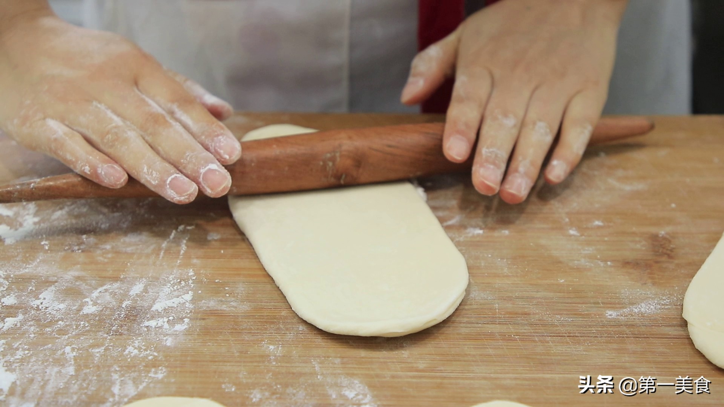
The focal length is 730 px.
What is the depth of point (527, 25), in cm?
50.0
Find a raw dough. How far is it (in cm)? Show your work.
Pixel: (355, 255)
Opposite edges: (229, 198), (459, 303)
Size in the image = √((459 - 229)² + (303 - 198)²) = 253 px
True size ≈ 13.0 cm
Distance from the camera = focal length · true size / size in the image = 730 · 13.0 / 253 = 37.5 cm
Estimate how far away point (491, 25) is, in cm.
50.4
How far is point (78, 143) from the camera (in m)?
0.39
